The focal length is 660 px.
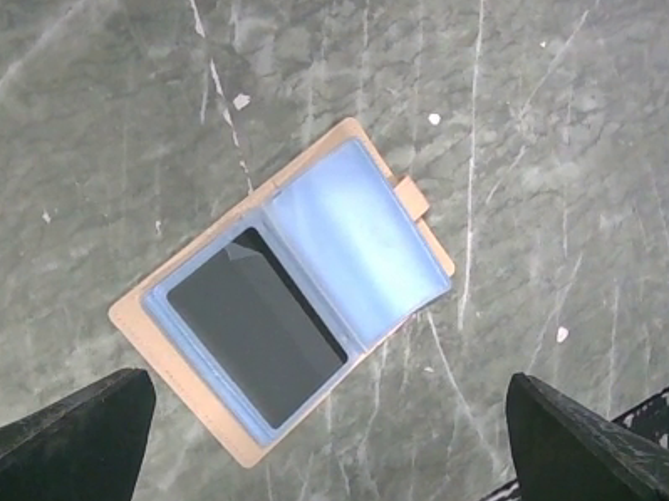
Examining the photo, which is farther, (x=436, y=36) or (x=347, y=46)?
(x=436, y=36)

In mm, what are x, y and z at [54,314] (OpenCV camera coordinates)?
(-121, 28, 286)

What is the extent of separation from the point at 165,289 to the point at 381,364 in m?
0.126

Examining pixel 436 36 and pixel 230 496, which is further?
pixel 436 36

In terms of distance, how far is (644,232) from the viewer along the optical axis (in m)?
0.451

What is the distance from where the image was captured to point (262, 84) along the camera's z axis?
0.332m

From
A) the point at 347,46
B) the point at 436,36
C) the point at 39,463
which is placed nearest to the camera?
the point at 39,463

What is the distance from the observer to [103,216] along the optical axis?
0.297 meters

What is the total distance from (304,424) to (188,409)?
0.061m

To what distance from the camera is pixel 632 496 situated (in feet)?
0.261

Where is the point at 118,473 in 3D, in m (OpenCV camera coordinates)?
(-0.043, 0.044, 0.127)

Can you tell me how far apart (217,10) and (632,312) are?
327mm

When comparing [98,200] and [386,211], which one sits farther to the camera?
[386,211]

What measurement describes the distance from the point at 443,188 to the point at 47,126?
8.10 inches

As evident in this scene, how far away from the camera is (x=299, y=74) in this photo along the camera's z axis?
0.341 meters

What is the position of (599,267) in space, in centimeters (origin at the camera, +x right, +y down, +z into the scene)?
(17.6, 1.1, 43.0)

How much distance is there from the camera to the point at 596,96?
433mm

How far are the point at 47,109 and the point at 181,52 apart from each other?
6.6 centimetres

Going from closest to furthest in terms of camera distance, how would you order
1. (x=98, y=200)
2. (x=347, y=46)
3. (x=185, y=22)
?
1. (x=98, y=200)
2. (x=185, y=22)
3. (x=347, y=46)

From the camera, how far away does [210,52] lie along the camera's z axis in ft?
1.055

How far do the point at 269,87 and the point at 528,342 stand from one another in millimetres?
217

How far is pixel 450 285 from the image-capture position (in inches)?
13.80

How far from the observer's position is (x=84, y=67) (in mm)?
297
